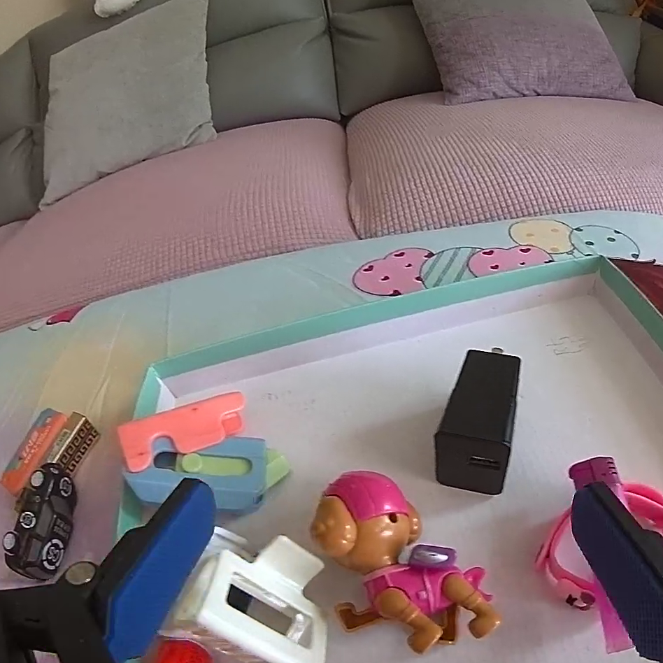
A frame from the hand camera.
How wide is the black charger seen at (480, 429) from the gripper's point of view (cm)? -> I'd put it at 2.9cm.
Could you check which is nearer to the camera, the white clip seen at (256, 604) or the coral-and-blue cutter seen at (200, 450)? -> The white clip, I think.
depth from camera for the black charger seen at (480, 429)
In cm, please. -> Its depth is about 16.4cm.
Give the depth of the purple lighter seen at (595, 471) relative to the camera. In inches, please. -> Maybe 6.2in.
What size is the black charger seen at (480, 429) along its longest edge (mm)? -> 63mm.
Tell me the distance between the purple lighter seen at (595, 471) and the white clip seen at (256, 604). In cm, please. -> approx 14.4cm
